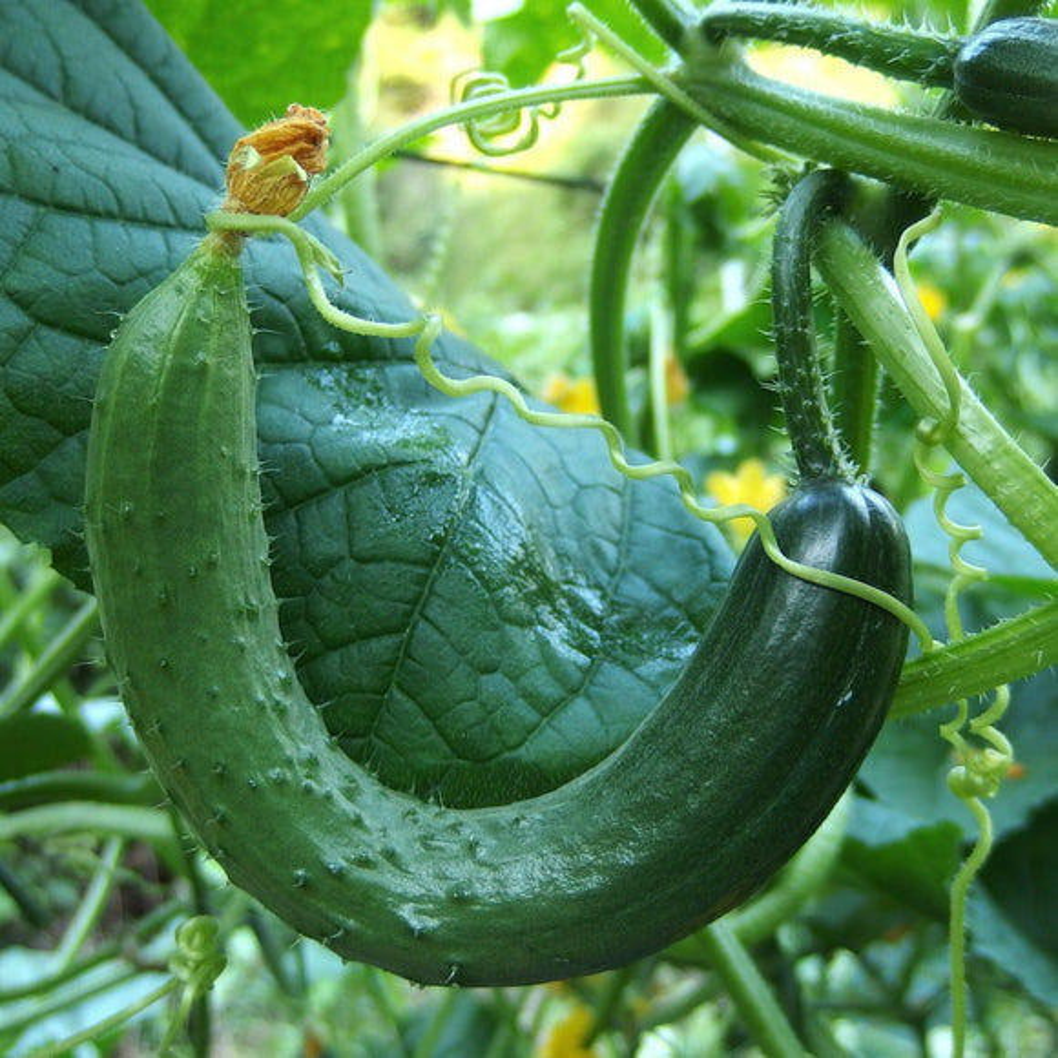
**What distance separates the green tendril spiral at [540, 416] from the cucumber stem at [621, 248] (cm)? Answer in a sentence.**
The green tendril spiral at [540, 416] and the cucumber stem at [621, 248] are 9.7 cm apart.

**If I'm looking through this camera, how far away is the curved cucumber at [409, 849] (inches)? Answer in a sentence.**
Seen from the camera, the curved cucumber at [409, 849] lies at a depth of 13.2 in.

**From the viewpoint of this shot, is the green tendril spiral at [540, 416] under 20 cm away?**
no

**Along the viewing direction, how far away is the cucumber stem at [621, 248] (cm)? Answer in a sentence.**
Seen from the camera, the cucumber stem at [621, 248] lies at a depth of 42.8 cm.

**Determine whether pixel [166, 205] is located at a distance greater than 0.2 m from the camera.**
yes

